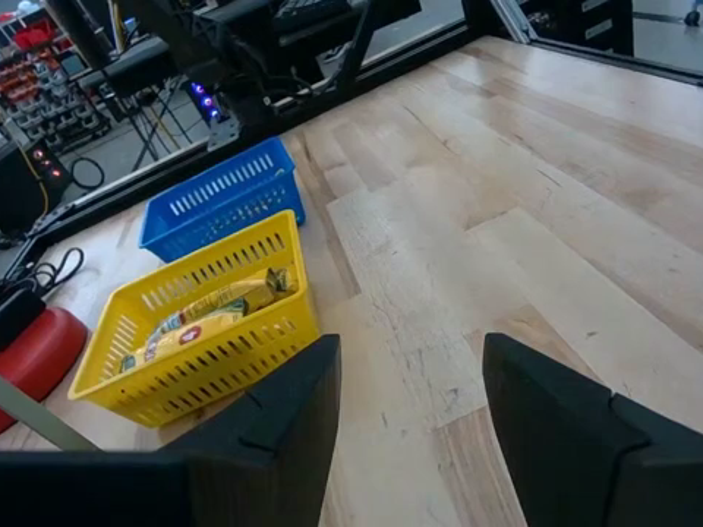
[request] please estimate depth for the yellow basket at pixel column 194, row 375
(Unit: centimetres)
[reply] about 28.7 cm
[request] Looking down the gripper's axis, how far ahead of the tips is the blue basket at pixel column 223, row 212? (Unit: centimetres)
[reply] about 30.9 cm
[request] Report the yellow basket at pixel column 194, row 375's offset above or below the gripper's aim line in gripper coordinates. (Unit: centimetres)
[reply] down: 10.4 cm
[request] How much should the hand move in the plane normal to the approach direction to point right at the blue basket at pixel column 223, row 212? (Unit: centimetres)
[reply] left: 14.1 cm; down: 4.1 cm
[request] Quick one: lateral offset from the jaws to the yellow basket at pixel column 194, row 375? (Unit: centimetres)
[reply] left: 11.9 cm
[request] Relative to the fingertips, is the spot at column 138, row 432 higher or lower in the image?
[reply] lower
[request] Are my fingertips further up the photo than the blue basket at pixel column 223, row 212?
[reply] no
